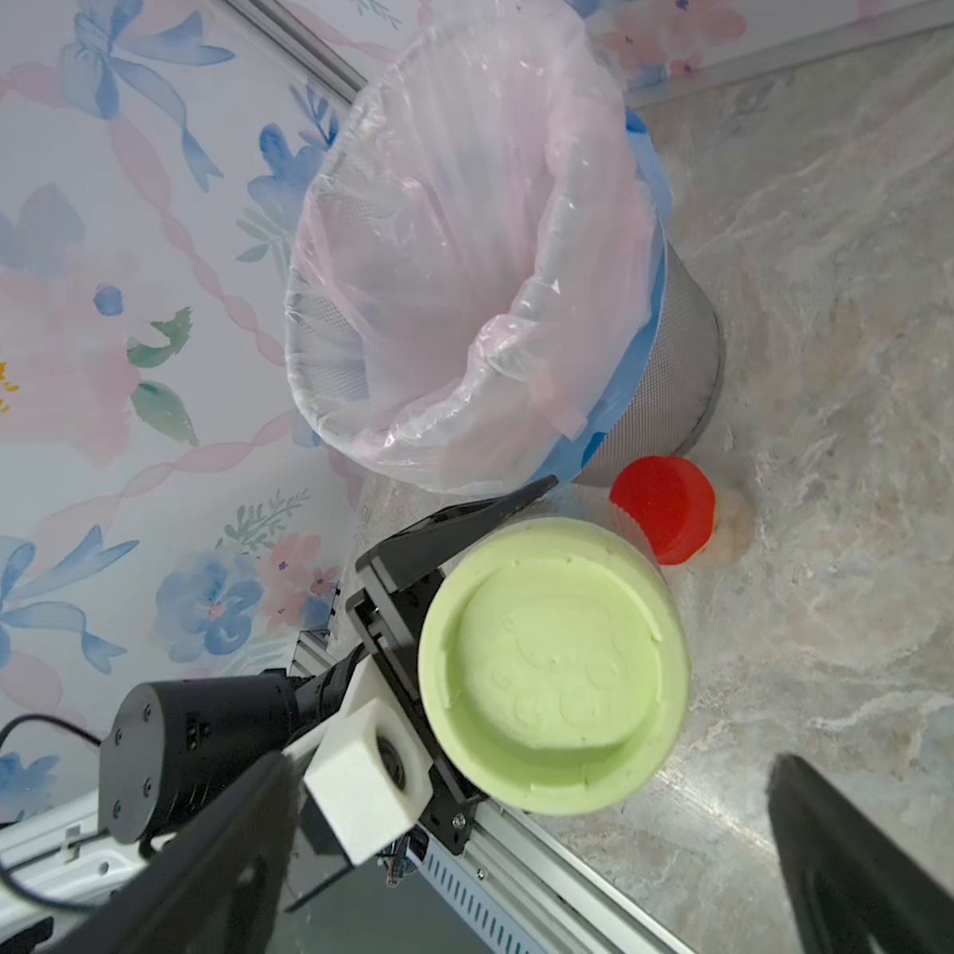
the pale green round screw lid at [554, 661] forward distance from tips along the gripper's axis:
0.054 meters.
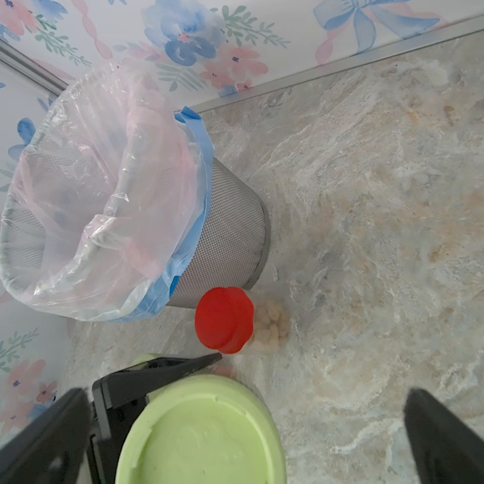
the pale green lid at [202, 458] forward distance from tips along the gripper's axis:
0.026 meters.
